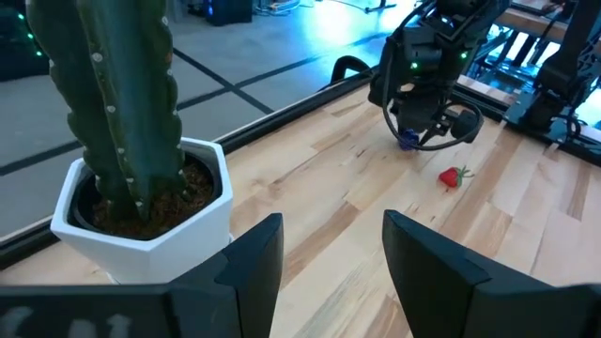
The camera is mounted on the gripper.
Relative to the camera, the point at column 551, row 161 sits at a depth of 63 cm.
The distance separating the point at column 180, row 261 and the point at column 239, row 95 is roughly 220 cm.
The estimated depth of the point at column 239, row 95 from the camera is 232 cm.
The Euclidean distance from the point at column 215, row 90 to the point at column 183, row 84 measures 26 cm.
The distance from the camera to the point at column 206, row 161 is 30 cm.
